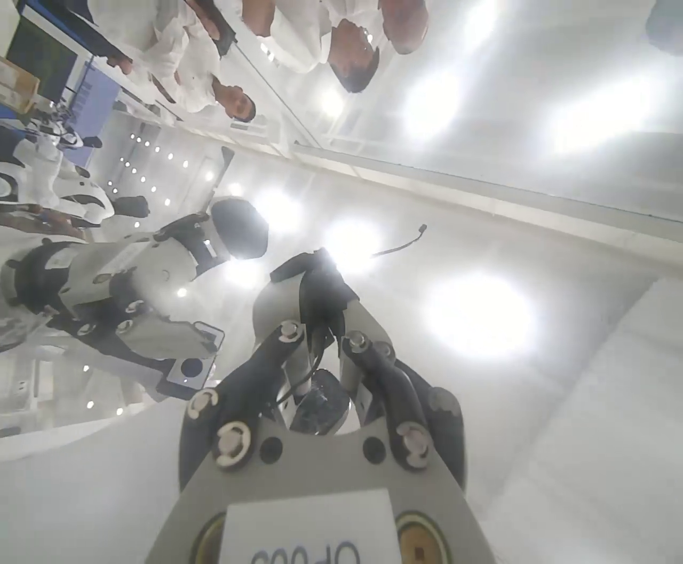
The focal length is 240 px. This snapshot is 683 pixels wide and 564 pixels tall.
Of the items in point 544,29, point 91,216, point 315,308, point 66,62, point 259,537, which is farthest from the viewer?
point 544,29

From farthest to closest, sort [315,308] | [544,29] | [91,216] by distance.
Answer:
[544,29], [91,216], [315,308]

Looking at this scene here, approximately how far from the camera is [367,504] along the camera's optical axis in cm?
5.0

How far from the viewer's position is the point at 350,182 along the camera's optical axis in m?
4.673

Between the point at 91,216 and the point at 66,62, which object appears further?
the point at 66,62

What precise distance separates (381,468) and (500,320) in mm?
4132

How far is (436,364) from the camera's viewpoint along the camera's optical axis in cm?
362.9

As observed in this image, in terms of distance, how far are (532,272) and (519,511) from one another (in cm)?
304.3

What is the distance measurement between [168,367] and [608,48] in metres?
4.858

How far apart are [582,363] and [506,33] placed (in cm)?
441.4

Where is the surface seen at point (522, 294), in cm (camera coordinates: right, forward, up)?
(268.2, 328.8, -19.7)

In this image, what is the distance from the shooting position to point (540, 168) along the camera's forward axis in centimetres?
307.2

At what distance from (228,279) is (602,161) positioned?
233.57 inches

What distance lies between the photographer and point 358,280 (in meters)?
4.339

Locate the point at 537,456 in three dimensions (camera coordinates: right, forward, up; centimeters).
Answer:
(261.9, 298.1, -221.0)

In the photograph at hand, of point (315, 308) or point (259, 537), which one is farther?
point (315, 308)

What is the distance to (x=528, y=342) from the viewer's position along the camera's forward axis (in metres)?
3.192

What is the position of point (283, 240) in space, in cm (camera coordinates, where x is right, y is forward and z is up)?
(-96.0, 500.3, 84.7)

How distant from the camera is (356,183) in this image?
182.05 inches

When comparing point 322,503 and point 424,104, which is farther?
point 424,104

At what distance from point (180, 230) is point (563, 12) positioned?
5.146m

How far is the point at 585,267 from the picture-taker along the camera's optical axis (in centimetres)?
302.2

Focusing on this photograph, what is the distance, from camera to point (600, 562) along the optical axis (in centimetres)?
260.6
